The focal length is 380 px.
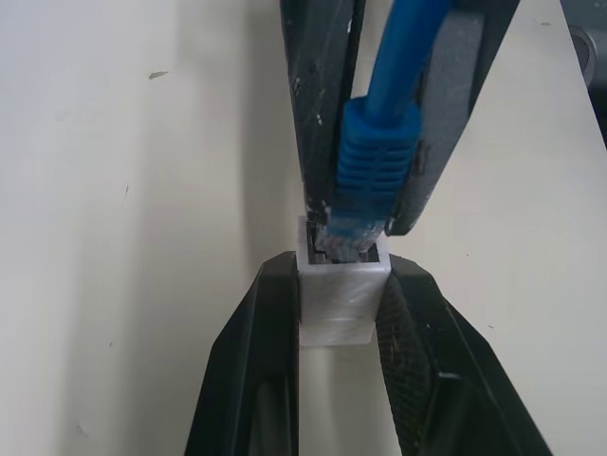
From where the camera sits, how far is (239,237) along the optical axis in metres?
0.122

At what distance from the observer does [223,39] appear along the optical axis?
0.149 meters

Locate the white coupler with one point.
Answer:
[339, 295]

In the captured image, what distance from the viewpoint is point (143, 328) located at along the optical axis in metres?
0.111

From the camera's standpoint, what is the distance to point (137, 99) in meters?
0.138

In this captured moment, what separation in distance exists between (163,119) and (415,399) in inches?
4.79

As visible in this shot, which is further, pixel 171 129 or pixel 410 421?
pixel 171 129

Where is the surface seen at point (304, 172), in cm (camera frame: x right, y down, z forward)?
(0.0, -1.0, 6.4)

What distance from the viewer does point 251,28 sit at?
0.498 ft

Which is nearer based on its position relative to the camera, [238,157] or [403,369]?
[403,369]

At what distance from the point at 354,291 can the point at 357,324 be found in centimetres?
1.4

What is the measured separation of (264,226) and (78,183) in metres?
0.065

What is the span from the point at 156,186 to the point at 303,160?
0.081 meters

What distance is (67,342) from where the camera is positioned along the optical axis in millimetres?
109

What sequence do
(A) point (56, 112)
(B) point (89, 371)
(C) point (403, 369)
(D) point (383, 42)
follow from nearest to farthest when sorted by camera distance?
(D) point (383, 42), (C) point (403, 369), (B) point (89, 371), (A) point (56, 112)

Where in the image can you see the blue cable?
(372, 171)

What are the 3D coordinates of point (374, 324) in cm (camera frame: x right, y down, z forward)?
(1.8, 2.4, 9.4)

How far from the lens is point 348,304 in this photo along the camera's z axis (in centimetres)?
8.8

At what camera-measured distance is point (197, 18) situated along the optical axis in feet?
0.498
